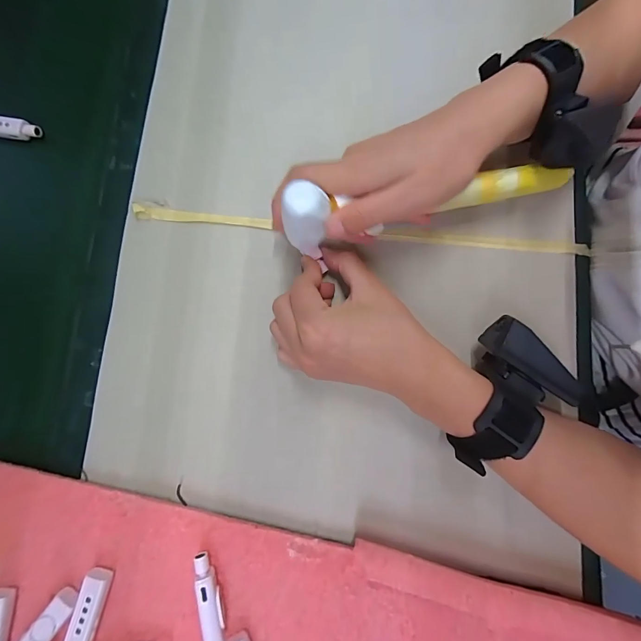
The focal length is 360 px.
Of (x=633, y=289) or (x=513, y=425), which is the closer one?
(x=513, y=425)

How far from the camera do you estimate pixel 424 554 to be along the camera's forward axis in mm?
266

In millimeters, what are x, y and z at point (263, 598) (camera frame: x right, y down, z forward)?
(-39, 188, 254)

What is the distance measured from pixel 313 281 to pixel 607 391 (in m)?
0.288

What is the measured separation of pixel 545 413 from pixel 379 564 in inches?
5.92

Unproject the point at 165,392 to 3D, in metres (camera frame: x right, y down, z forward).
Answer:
(-0.119, 0.054, 0.282)

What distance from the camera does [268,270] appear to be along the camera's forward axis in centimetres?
29.4

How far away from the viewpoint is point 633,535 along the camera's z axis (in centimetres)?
20.9

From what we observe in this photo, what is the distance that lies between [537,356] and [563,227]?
0.119 m

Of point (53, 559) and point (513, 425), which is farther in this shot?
point (53, 559)

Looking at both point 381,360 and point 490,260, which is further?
point 490,260

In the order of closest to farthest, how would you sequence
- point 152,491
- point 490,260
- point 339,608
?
point 339,608 < point 152,491 < point 490,260

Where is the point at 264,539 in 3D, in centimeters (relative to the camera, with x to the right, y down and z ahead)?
(-3.9, 15.2, 25.8)

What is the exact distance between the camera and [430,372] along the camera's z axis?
22.5cm

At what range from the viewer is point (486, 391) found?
0.228 m

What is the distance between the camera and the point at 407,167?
8.25 inches

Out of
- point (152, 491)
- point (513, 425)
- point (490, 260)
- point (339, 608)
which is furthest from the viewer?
point (490, 260)

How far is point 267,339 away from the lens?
29.1cm

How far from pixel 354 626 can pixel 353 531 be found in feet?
0.176

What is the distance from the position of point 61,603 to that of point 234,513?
4.64 inches

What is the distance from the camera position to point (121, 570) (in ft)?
0.847

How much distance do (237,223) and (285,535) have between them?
0.790ft

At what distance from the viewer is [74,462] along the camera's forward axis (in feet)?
0.923
